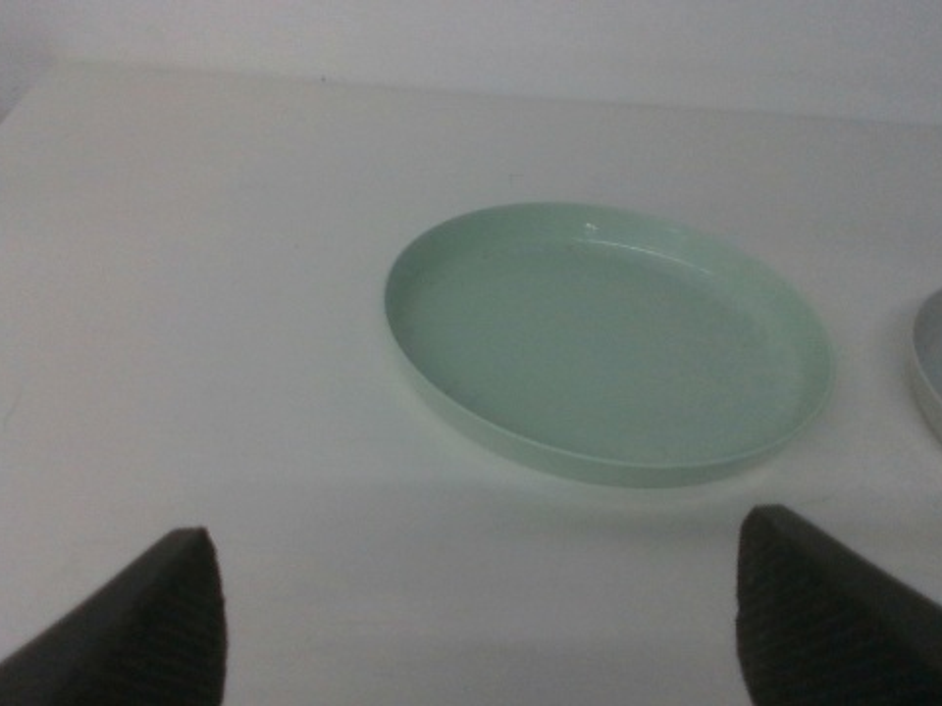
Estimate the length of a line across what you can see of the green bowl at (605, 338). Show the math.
Physical size ~ 18.1 cm
Edge pixels: (386, 291), (822, 400)
Size in the image = sqrt((822 - 386)**2 + (400 - 291)**2) = 449 px
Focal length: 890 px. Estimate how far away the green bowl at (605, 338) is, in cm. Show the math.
Distance from the camera = focal length * physical size / size in the image = 890 * 18.1 / 449 = 35.9 cm
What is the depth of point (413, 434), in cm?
32.9
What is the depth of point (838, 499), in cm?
31.9
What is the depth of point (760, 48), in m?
0.591
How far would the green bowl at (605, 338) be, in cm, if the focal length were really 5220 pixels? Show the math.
Distance from the camera = focal length * physical size / size in the image = 5220 * 18.1 / 449 = 210.4 cm
